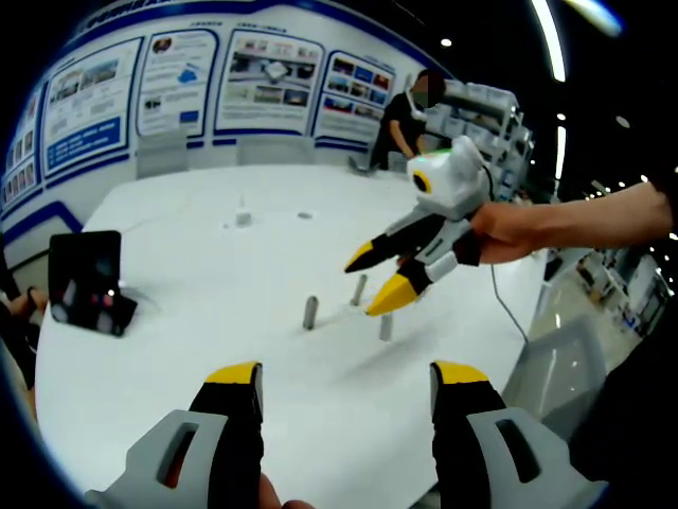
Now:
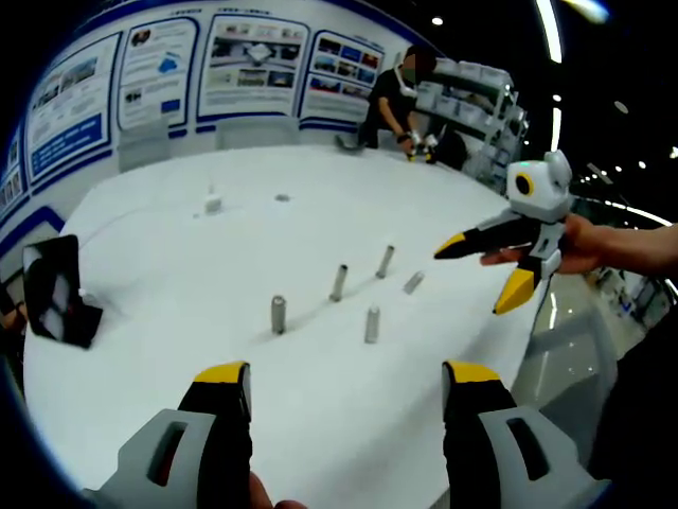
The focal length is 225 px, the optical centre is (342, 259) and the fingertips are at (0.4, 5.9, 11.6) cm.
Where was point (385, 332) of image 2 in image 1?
[397, 335]
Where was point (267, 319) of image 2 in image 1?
[300, 316]
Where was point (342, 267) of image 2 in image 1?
[363, 276]
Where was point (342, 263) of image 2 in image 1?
[362, 273]
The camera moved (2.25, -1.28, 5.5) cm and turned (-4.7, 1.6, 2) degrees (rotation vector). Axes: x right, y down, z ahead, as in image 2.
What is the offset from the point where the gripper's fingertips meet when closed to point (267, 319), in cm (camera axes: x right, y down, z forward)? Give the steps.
Same point in image 1: (300, 316)
Lens distortion: too large to triangulate
Estimated depth ≈ 25.9 cm
Right of the camera ≈ -9.2 cm
Down from the camera ≈ 7.3 cm
From the fingertips = (right, down, depth) − fingertips = (-9.2, 7.3, 25.9) − (0.4, 5.9, 11.6) = (-9.6, 1.4, 14.3) cm
Between the fingers? no
